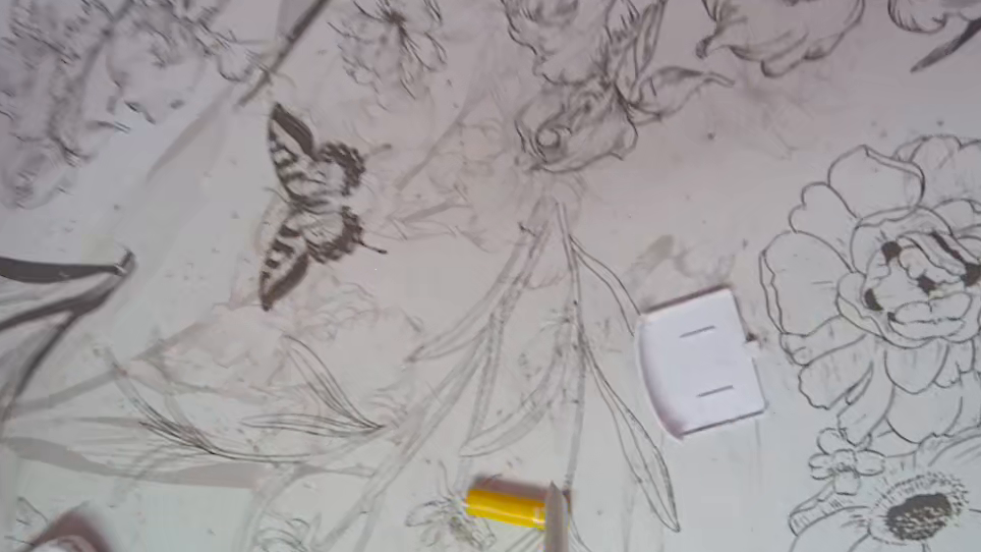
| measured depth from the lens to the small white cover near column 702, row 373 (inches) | 10.8 |
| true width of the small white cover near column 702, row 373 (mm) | 44 |
